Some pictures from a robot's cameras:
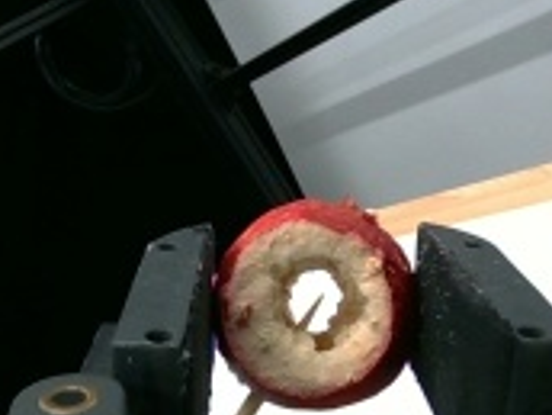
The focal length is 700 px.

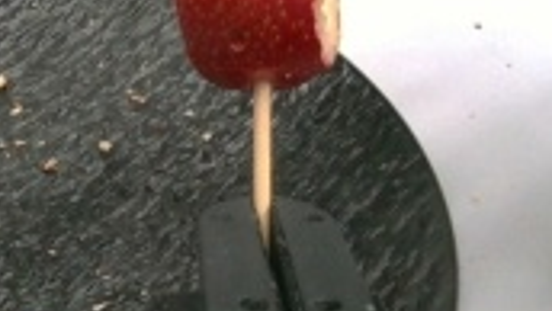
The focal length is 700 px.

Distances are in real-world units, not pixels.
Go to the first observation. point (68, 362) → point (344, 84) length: 2.9 feet
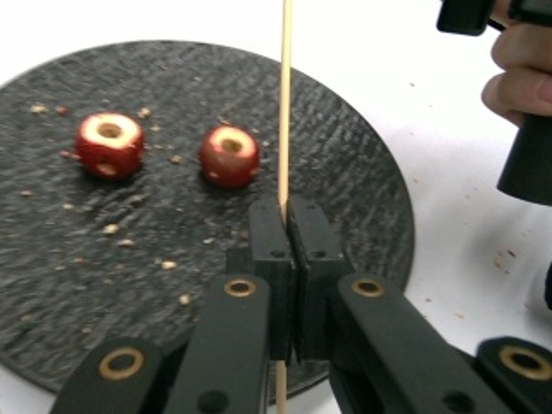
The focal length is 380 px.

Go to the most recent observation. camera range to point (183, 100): 0.7 feet
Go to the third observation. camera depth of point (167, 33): 0.9 feet
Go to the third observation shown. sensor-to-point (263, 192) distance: 0.6 feet
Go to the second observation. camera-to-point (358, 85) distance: 0.8 feet
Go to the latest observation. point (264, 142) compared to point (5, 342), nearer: Point (5, 342)
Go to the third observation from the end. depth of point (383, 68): 5.3 feet
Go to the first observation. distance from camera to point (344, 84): 5.5 feet
